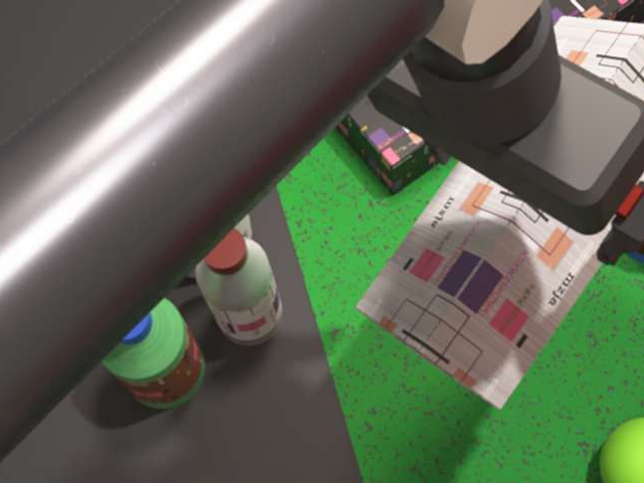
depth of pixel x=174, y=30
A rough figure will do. 24 centimetres
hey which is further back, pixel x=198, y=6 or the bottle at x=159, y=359 the bottle at x=159, y=359
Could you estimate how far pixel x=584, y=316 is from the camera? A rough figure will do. 81 centimetres
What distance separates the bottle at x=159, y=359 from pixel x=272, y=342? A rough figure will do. 12 centimetres
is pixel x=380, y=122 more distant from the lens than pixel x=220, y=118 yes
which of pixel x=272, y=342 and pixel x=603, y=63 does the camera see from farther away pixel x=272, y=342
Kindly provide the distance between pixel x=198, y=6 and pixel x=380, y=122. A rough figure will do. 58 centimetres
